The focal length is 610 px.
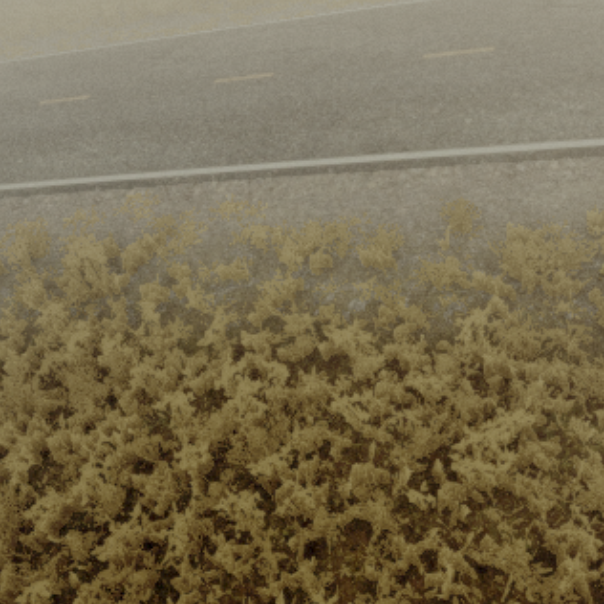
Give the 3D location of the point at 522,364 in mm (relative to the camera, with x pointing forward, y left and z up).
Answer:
(7601, -2620, -692)

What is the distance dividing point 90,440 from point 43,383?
6.24 feet

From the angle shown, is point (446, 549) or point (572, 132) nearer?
point (446, 549)

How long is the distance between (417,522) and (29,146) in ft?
39.5

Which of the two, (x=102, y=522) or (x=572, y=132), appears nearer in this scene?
(x=102, y=522)

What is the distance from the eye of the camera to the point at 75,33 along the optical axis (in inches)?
777

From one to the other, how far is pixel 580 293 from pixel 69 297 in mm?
7916

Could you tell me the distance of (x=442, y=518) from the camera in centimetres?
699

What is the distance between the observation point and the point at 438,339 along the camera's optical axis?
852 centimetres

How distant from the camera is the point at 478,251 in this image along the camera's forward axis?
9.28 meters

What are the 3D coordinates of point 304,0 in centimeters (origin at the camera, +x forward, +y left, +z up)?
(1770, -8, 923)

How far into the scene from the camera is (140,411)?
8560 millimetres

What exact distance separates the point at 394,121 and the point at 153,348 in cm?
641

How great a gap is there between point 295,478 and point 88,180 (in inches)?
321

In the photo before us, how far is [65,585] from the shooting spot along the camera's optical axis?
23.7 feet

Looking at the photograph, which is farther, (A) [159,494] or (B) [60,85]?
(B) [60,85]

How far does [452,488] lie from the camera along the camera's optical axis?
6.91m

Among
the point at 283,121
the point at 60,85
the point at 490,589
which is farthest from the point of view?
the point at 60,85

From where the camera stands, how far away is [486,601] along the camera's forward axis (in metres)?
6.41

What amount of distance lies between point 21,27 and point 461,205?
18.6m

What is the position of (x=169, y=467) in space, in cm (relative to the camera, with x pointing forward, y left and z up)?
(800, 170, -204)

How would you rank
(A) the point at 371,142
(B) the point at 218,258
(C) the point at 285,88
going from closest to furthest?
(B) the point at 218,258
(A) the point at 371,142
(C) the point at 285,88

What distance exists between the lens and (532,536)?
672 cm
